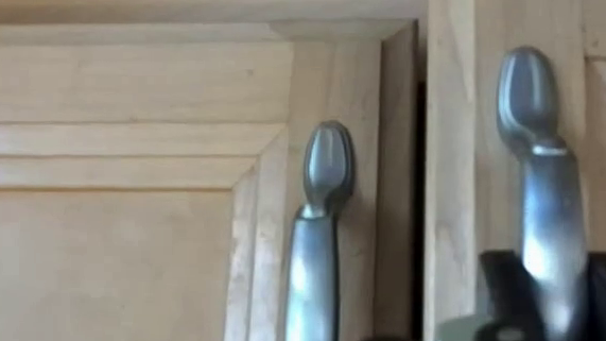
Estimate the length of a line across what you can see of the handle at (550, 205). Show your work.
Physical size ≈ 1.3 cm
Edge pixels: (521, 210), (581, 200)
Size in pixels = sqrt((581 - 521)^2 + (210 - 200)^2) = 61 px
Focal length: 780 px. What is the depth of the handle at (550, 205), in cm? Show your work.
Distance = focal length * physical size / size in pixels = 780 * 1.3 / 61 = 16.6 cm
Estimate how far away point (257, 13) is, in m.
0.260
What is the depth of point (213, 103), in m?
0.242
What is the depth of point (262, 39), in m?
0.247
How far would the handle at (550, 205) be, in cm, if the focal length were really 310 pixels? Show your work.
Distance = focal length * physical size / size in pixels = 310 * 1.3 / 61 = 6.6 cm
